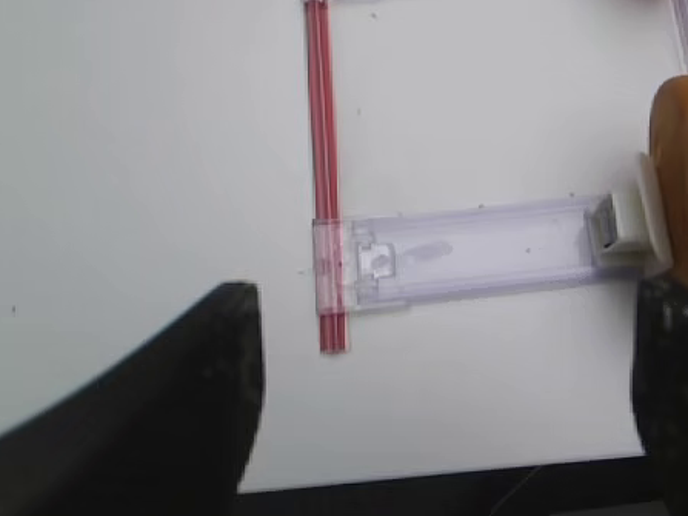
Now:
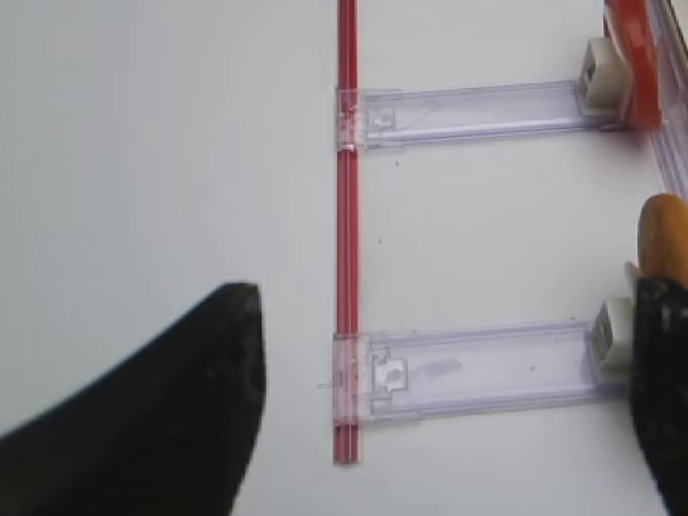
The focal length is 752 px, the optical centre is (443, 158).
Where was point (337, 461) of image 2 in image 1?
[324, 351]
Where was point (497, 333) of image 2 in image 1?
[491, 213]
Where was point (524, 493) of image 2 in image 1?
[518, 380]
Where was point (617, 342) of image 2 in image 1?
[623, 238]
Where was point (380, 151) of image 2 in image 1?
[354, 1]
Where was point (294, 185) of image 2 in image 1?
[257, 45]
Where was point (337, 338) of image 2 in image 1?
[317, 223]
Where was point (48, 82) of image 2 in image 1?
out of view
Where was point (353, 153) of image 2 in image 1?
[322, 4]
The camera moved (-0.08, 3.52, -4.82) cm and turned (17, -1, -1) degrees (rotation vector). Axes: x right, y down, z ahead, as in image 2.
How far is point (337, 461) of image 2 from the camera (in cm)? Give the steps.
In image 1: (324, 351)
Lens distortion: small
With the camera's turn undone = (324, 351) rotated by (-17, 1, 1) degrees = (317, 613)
Parallax in y = 613 - 461 = 152 px
Pixels from centre = 613 - 158 = 455 px
Depth = (focal length · move down - pixels from centre · move ahead) / parallax = (752 · 3.52 - 455 · (-4.82)) / 152 = (2647.04 - (-2193.1)) / 152 = 4840.14 / 152 = 31.8 cm
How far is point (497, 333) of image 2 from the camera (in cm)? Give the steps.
In image 1: (491, 213)
Lens distortion: small
With the camera's turn undone = (491, 213) rotated by (-17, 1, 1) degrees = (505, 451)
Parallax in y = 451 - 333 = 118 px
Pixels from centre = 451 - 158 = 293 px
Depth = (focal length · move down - pixels from centre · move ahead) / parallax = (752 · 3.52 - 293 · (-4.82)) / 118 = (2647.04 - (-1412.26)) / 118 = 4059.3 / 118 = 34.4 cm
